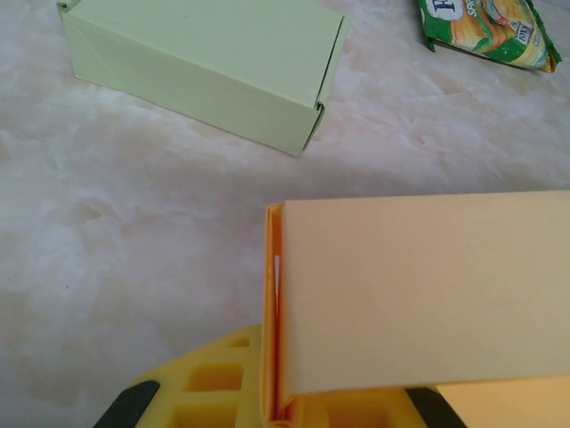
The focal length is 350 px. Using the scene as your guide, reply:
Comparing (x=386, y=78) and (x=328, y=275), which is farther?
(x=386, y=78)

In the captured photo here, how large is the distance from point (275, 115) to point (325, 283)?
0.518 ft

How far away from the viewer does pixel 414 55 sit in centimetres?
32.2

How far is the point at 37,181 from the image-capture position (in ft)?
0.57

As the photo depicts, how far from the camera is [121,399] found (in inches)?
2.25

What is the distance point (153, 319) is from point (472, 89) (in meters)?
0.33

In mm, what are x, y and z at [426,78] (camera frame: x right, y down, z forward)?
(131, -122, 309)

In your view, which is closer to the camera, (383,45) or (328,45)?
(328,45)

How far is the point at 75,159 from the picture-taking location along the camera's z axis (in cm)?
18.6

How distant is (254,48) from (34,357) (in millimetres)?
188

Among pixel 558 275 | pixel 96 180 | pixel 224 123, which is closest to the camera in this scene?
pixel 558 275

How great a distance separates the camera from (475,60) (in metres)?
0.35

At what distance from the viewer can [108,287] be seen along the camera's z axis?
0.16 m

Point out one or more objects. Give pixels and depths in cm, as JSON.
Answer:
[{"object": "snack bag", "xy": [489, 27], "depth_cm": 33.4}, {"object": "paper box", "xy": [419, 285], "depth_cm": 5.9}, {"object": "green box", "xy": [205, 62], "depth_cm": 18.8}]

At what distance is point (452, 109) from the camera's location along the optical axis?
297 mm

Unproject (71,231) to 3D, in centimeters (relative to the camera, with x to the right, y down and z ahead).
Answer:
(-10.0, 0.7, 16.8)

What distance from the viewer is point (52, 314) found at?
0.15 metres

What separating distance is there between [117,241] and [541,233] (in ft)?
0.55
